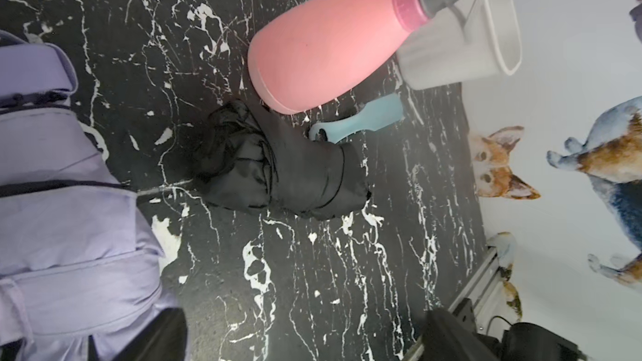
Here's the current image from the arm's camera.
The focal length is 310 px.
Input: Suppose a radar at the camera lens pinged once. Would the echo off the folded black umbrella located at (x=286, y=171) arrive after the echo off the folded lilac umbrella located at (x=37, y=215)?
A. yes B. no
Output: A
Input: Were the two exactly the same model, which would appear tinier in this gripper's view, the folded black umbrella located at (x=286, y=171) or the folded lilac umbrella located at (x=37, y=215)?
A. the folded lilac umbrella B. the folded black umbrella
Output: B
Input: Of the two upright gridlines in a rule-of-thirds overlay, which one, right or left, is closer to the folded lilac umbrella located at (x=37, y=215)?
A. left B. right
Output: A
Input: Looking from the camera, on which side of the folded lilac umbrella located at (x=37, y=215) would you fail to find the folded black umbrella located at (x=286, y=171), left or right?
A. right B. left
Output: B
